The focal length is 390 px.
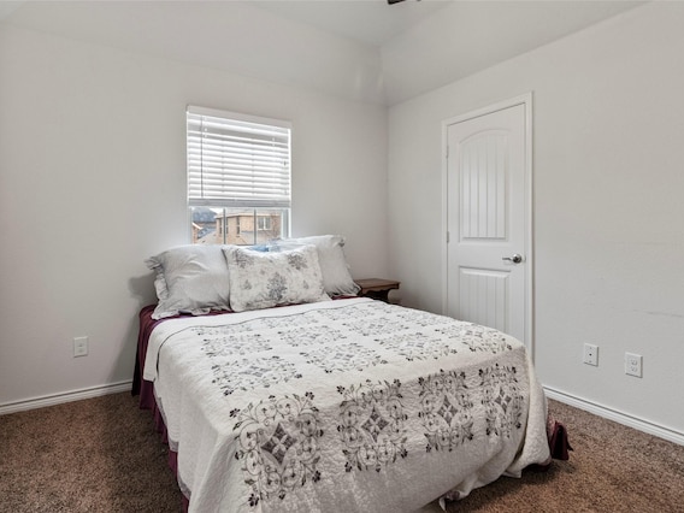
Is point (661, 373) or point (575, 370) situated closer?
point (661, 373)

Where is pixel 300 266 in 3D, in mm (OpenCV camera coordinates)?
(-289, 71, 2716)

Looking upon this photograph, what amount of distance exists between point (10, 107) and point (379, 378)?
105 inches

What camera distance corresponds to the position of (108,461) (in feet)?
6.08

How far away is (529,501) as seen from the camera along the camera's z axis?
5.19 ft

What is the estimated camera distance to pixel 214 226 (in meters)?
3.09

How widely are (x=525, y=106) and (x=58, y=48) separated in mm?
3094

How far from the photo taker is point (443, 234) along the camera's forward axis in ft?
11.1

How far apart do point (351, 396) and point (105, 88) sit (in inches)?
103

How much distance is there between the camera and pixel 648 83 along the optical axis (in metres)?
2.18

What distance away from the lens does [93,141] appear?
101 inches

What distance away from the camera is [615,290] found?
2337 mm

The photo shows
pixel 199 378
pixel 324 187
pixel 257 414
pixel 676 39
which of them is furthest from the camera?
pixel 324 187

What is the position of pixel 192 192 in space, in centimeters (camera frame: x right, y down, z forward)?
(-114, -49, 295)

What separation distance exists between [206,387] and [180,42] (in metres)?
2.50

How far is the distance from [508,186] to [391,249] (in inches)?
54.0

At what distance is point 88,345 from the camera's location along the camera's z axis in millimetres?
2592

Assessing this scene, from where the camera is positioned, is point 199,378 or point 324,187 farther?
point 324,187

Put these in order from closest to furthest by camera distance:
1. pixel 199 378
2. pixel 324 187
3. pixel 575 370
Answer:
pixel 199 378 < pixel 575 370 < pixel 324 187

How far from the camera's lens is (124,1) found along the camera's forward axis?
2408 millimetres

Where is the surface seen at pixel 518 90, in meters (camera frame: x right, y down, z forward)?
(1.25, -1.17, 2.80)

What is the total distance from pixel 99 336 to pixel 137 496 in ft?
4.51

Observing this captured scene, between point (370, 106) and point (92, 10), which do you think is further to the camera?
point (370, 106)
